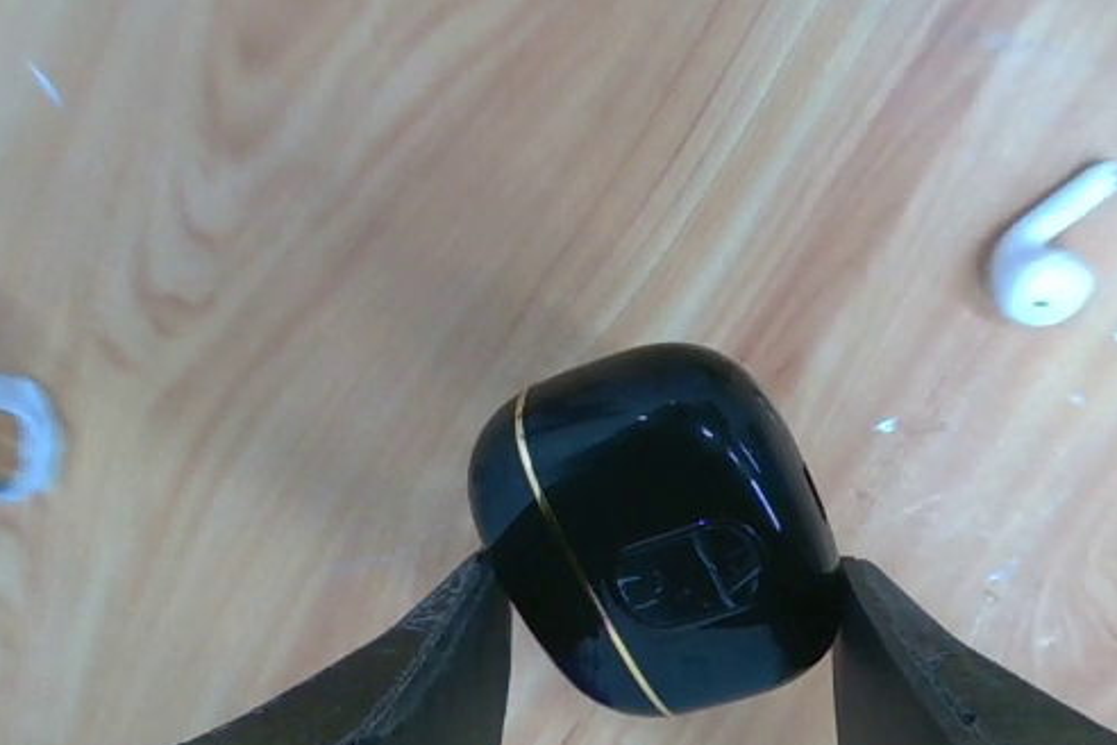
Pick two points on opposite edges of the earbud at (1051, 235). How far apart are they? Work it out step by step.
Actual span ≈ 2.7 cm
Edge pixels: (1027, 326), (1066, 183)
Span in the image = sqrt((1066 - 1027)^2 + (326 - 183)^2) = 148 px
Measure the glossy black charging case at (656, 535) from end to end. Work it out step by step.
Actual span ≈ 5.0 cm
Edge pixels: (588, 363), (723, 701)
Span in the image = sqrt((723 - 588)^2 + (701 - 363)^2) = 364 px
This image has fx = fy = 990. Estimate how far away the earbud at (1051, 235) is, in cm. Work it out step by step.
Depth = focal length * actual span / span in the image = 990 * 2.7 / 148 = 18.1 cm
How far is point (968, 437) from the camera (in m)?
0.195
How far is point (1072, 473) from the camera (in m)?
0.196
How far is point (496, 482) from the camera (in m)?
0.128
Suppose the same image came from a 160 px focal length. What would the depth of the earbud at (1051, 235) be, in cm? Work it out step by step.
Depth = focal length * actual span / span in the image = 160 * 2.7 / 148 = 2.9 cm
